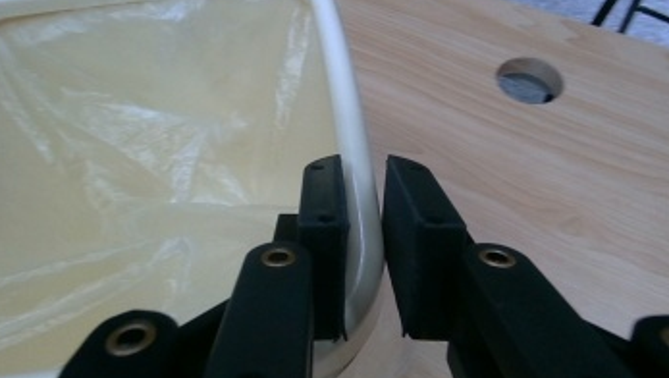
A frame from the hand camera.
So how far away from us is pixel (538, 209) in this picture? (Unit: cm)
27 centimeters
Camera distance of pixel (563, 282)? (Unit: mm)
247 millimeters
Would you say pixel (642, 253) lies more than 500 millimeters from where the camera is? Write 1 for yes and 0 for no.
0
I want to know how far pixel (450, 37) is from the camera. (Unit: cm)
35 centimeters
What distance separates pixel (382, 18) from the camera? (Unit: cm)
37 centimeters
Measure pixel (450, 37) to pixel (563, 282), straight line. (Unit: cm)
21 centimeters
